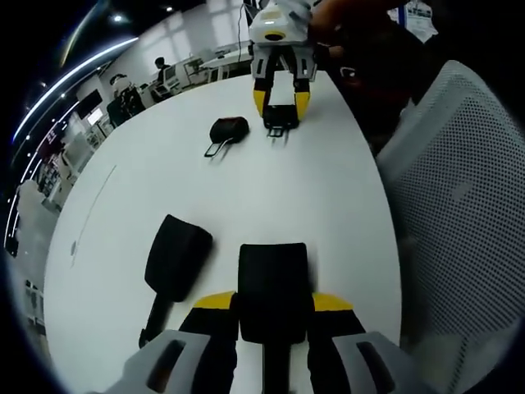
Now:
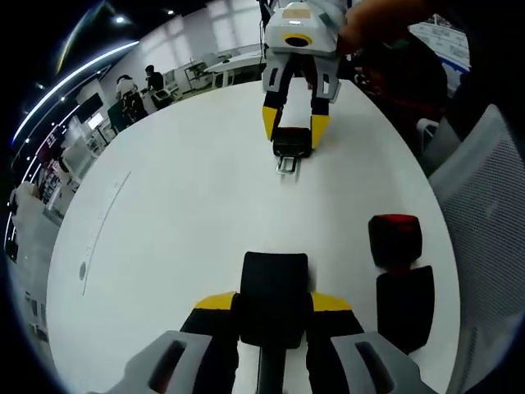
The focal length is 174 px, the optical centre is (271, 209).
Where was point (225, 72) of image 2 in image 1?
[219, 67]
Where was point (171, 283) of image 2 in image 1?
[125, 244]
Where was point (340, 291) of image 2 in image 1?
[232, 257]
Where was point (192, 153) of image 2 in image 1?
[160, 145]
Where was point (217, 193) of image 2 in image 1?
[167, 175]
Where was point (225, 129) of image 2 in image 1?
[190, 122]
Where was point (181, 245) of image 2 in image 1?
[137, 216]
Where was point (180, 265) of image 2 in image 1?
[133, 230]
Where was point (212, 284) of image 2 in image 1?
[148, 243]
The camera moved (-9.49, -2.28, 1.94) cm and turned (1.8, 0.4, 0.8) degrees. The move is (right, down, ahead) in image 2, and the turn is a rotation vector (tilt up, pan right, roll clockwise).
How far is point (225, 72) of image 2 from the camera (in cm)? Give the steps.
Match in image 1: (219, 67)
Lens distortion: too large to triangulate
Depth by eye ~ 139.3 cm
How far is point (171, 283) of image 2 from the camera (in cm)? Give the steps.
Match in image 1: (125, 244)
Lens distortion: too large to triangulate
Depth by eye ~ 15.4 cm
